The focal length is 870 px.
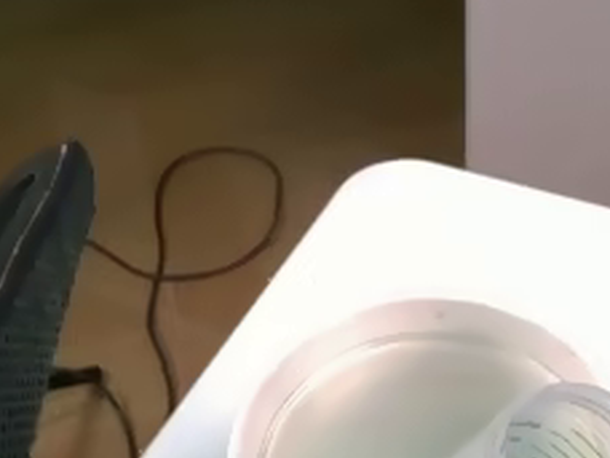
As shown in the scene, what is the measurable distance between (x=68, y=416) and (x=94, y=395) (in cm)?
4.6

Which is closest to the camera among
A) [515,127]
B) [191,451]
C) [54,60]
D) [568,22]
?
[191,451]

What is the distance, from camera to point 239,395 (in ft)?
0.936

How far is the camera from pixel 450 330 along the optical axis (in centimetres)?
18.2

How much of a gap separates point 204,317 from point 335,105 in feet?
1.749

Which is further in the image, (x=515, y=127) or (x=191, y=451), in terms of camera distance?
(x=515, y=127)

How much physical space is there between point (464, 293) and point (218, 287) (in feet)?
3.541

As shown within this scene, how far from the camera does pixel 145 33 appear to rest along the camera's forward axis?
1.916 meters

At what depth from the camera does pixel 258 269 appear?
137.8 centimetres

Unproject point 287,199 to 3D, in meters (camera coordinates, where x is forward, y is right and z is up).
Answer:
(1.480, -0.028, 0.051)

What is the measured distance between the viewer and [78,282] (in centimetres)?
140.7

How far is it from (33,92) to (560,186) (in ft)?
3.805

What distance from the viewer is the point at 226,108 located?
168.2cm

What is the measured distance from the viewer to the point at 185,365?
1.265m

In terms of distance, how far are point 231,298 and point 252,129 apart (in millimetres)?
407

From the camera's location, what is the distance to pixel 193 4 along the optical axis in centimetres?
197.1

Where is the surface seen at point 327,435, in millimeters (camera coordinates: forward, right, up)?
(174, 5, -41)

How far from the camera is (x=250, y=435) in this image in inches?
6.55

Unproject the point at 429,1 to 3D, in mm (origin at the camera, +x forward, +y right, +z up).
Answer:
(1853, 271, 493)

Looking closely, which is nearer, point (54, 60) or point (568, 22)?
point (568, 22)

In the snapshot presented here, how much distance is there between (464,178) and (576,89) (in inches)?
28.35

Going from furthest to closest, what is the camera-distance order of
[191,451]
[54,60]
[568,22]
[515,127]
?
[54,60], [515,127], [568,22], [191,451]
